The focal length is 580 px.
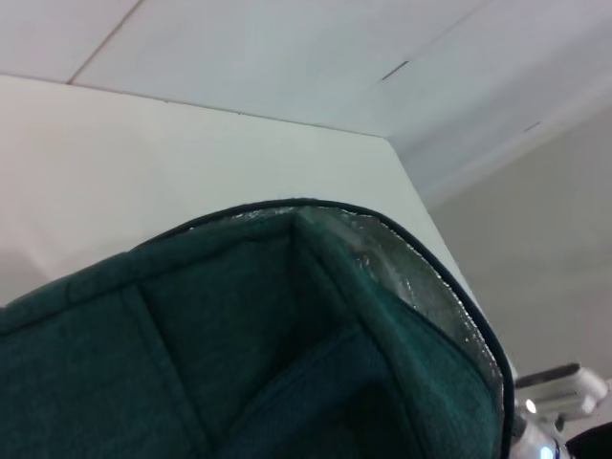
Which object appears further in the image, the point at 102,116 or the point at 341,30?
the point at 341,30

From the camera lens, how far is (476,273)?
1.599 m

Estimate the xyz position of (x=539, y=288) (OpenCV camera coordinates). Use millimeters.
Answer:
(625, 146, 1530)

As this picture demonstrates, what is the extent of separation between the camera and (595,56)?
97.5 centimetres

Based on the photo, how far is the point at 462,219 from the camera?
1.584 metres

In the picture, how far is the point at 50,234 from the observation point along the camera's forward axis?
0.390m

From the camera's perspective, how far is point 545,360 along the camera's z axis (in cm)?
156.5

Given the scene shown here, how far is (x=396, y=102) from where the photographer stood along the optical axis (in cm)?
80.9

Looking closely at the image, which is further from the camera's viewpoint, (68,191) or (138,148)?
(138,148)

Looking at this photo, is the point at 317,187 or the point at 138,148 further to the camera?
the point at 317,187

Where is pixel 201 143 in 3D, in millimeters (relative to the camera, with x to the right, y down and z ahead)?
(-96, -86, 566)

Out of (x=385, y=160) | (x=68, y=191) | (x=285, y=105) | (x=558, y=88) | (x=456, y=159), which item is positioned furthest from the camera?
(x=456, y=159)

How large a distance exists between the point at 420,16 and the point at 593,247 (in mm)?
1064

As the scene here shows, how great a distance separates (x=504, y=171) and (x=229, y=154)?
1.091m

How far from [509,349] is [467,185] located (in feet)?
1.530

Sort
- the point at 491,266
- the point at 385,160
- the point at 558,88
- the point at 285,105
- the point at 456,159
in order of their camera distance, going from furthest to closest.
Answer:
the point at 491,266
the point at 456,159
the point at 558,88
the point at 385,160
the point at 285,105

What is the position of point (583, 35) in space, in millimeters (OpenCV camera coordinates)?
(415, -288, 861)

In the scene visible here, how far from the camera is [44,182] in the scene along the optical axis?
406 mm

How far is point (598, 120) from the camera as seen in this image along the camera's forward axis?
1377 millimetres

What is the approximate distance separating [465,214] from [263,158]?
3.468ft

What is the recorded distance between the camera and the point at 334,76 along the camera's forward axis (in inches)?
25.83

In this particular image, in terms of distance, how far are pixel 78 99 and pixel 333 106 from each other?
34.4cm

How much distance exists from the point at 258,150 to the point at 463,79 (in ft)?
1.187
